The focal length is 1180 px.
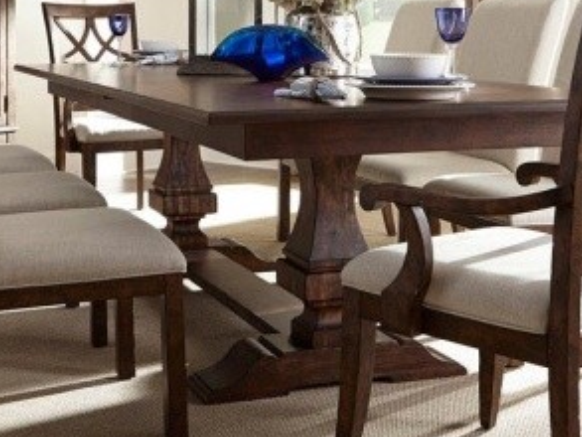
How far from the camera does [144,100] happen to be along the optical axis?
2.54m

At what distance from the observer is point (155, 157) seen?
23.1ft

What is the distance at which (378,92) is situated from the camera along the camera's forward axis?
2478 millimetres

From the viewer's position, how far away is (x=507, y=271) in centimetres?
205

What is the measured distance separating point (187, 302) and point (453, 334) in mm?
1733

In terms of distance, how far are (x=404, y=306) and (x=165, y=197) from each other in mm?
1859

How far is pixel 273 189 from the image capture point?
20.4ft

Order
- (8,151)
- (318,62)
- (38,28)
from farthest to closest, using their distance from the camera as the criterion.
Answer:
(38,28) → (8,151) → (318,62)

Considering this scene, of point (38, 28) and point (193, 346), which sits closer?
point (193, 346)

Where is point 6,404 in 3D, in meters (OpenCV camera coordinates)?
(-0.66, 0.43, 2.74)

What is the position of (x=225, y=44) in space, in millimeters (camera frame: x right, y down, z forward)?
(-170, -452, 3052)

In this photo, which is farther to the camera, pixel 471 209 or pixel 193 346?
pixel 193 346

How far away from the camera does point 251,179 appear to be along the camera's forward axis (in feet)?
21.7

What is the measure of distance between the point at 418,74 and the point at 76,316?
1.47 metres

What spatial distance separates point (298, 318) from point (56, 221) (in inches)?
26.2

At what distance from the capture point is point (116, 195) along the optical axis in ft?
20.4

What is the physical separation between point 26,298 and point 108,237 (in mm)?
221

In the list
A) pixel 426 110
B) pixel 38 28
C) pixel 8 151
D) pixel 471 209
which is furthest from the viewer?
pixel 38 28

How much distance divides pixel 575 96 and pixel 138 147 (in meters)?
2.92

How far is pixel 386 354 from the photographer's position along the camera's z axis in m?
2.94

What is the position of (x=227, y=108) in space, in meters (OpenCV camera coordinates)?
(-0.12, -0.21, 2.22)

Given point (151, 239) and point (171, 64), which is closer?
point (151, 239)

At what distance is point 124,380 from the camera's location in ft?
9.58
